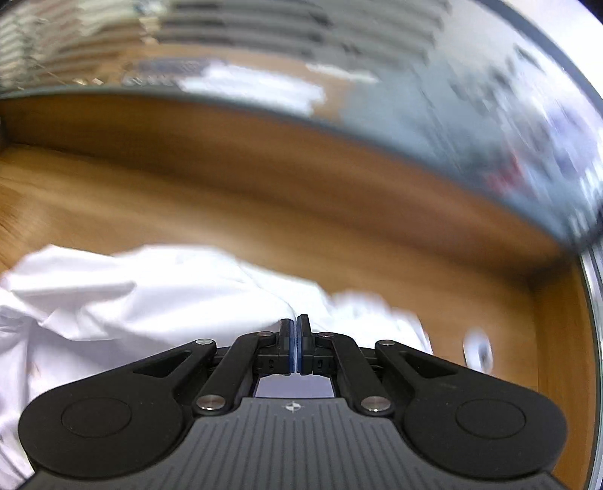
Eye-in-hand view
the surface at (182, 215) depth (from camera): 14 inches
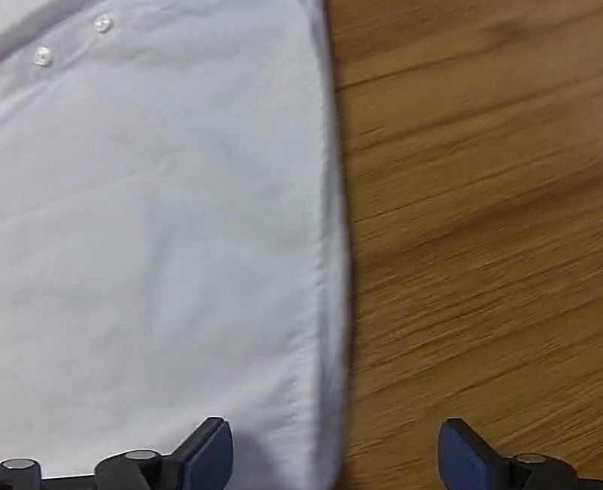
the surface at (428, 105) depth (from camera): 8 inches
